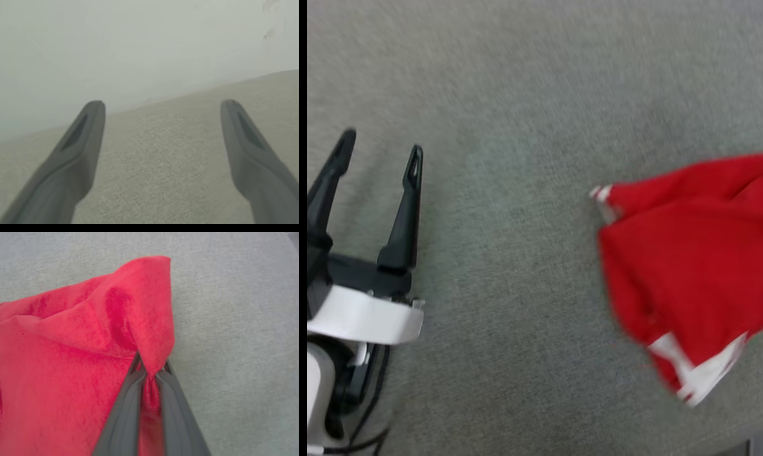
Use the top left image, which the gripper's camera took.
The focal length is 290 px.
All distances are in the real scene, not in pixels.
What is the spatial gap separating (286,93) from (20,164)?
364 mm

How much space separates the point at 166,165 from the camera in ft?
0.91

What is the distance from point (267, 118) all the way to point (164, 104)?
5.32 inches

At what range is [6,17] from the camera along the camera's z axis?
403mm

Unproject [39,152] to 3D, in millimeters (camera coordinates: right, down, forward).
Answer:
(-110, 39, 307)

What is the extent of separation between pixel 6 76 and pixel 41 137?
15.8 cm

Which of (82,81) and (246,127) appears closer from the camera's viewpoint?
(246,127)

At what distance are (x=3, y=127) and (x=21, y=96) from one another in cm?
5.5

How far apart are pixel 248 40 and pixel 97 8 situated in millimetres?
375

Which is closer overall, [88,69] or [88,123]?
[88,123]

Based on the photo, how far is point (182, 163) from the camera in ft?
0.92

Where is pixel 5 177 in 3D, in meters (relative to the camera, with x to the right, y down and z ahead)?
(-0.125, 0.056, 0.268)

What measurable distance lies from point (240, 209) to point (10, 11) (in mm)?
378

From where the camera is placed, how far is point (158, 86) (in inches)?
23.23

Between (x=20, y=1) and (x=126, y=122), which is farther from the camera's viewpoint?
(x=20, y=1)

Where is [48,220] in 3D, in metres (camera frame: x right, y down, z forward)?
(-0.022, 0.023, 0.067)

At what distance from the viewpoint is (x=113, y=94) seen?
21.42 inches

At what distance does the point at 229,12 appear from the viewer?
598 mm

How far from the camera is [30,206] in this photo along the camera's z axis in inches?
2.66

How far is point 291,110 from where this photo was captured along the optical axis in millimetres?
380

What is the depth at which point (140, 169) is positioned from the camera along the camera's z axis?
0.27 metres

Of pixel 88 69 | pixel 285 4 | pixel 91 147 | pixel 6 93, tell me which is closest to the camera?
pixel 91 147

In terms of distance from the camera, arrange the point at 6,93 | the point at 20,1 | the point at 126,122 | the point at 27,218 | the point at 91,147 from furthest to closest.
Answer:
1. the point at 6,93
2. the point at 20,1
3. the point at 126,122
4. the point at 91,147
5. the point at 27,218
